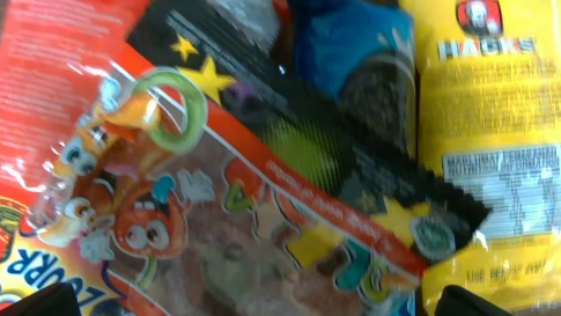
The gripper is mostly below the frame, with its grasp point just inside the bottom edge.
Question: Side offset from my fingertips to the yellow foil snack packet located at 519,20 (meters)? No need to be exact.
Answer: right 0.10

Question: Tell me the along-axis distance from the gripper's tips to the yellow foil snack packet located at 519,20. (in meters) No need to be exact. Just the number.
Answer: 0.08

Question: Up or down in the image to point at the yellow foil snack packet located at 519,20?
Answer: up

